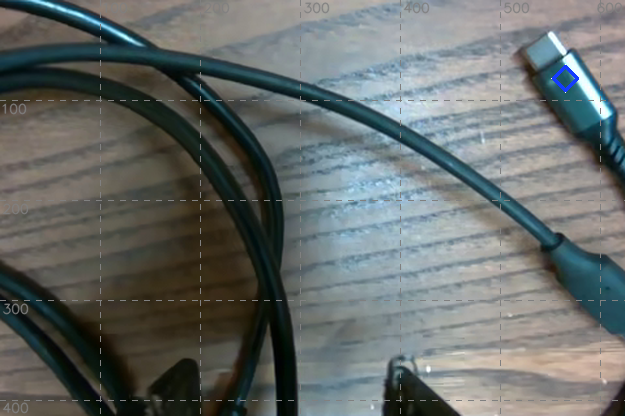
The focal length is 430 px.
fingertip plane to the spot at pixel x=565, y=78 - 2.0 inches
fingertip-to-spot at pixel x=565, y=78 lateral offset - right: 2.9 inches
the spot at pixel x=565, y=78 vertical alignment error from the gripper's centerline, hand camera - up: 2.4 inches
